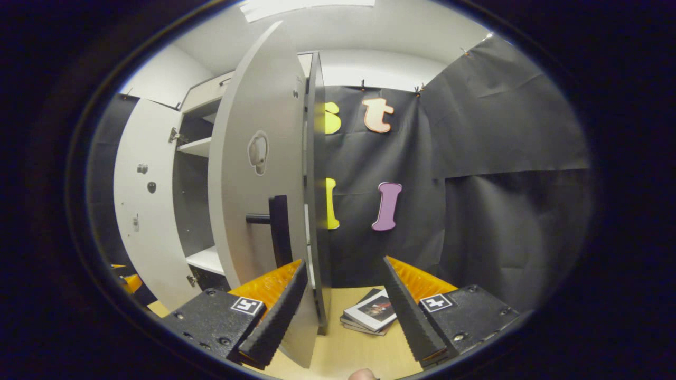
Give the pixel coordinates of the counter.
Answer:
[348,351]

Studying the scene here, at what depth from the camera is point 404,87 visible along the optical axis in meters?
0.88

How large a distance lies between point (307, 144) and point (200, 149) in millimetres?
419

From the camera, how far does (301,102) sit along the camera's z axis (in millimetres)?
319

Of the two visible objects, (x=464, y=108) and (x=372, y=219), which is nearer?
(x=464, y=108)

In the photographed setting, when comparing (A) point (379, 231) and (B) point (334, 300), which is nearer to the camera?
(B) point (334, 300)

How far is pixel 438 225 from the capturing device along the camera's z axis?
798 mm

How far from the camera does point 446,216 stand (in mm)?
726

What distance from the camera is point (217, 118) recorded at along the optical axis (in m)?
0.09

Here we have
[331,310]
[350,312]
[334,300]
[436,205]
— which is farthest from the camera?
[436,205]

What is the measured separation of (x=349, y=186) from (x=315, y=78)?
2.027 feet

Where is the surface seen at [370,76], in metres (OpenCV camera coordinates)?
(0.215, -0.917, 0.892)

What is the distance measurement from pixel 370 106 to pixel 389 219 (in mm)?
751

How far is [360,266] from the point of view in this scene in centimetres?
87.3

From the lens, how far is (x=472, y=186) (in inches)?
20.46

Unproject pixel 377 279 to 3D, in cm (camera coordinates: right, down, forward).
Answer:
(23.0, 59.0, 87.1)

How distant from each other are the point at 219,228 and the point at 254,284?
5.2cm

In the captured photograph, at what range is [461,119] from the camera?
51.9 cm
